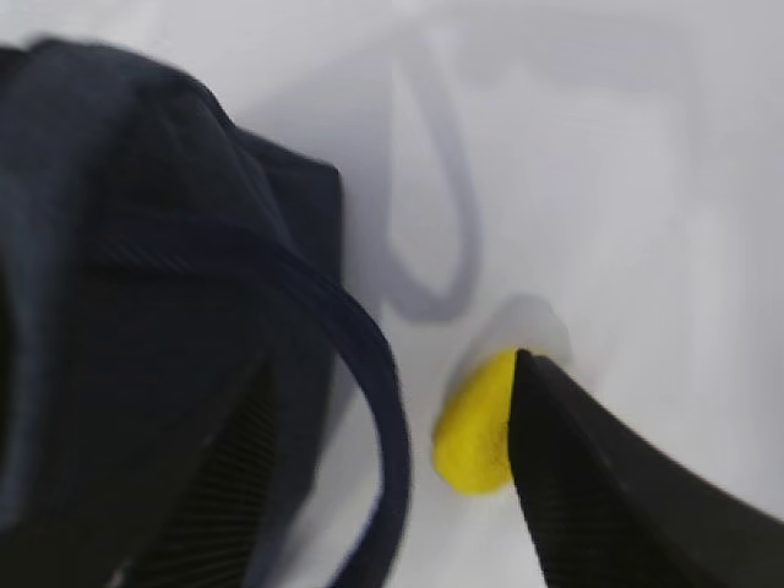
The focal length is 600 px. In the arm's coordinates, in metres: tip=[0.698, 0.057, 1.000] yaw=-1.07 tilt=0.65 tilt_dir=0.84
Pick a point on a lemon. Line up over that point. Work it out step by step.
Lemon: pixel (472, 430)
Spot straight below the gripper: (472, 385)
Gap right in the picture ≈ 0.000 m
Gap up in the picture ≈ -0.019 m
Picture right, in the arm's axes = (cos(yaw), sin(yaw)) = (cos(-1.07), sin(-1.07)) = (0.480, -0.877)
Picture up, in the arm's axes = (-sin(yaw), cos(yaw)) = (0.877, 0.480)
Move = gap right × picture right + gap up × picture up = 0.000 × (0.480, -0.877) + (-0.019) × (0.877, 0.480) = (-0.017, -0.009) m
Goal = tip + move = (0.698, 0.057) + (-0.017, -0.009) = (0.681, 0.048) m
Length of the move = √((-0.017)² + (-0.009)²) = 0.019 m
Lined up already (within 0.02 m)? 0.019 < 0.02, so yes
